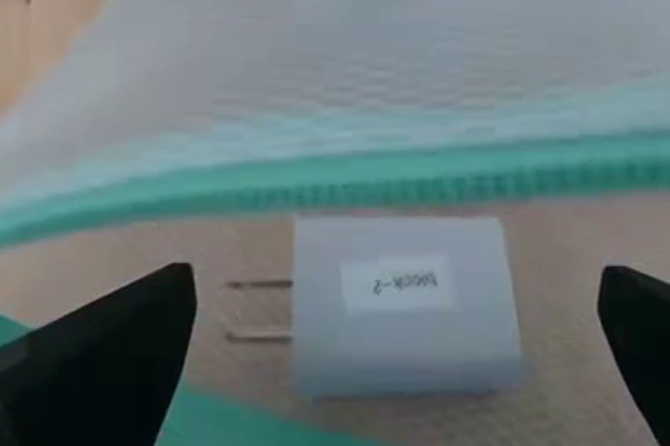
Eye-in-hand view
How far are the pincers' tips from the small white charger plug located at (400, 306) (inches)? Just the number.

1.0

